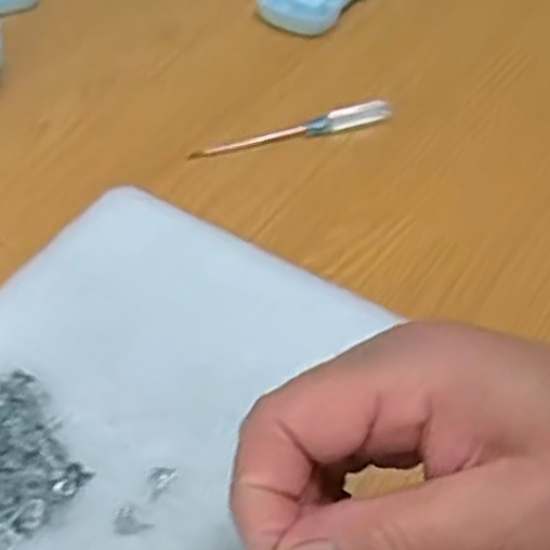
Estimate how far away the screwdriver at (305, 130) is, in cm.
49.6
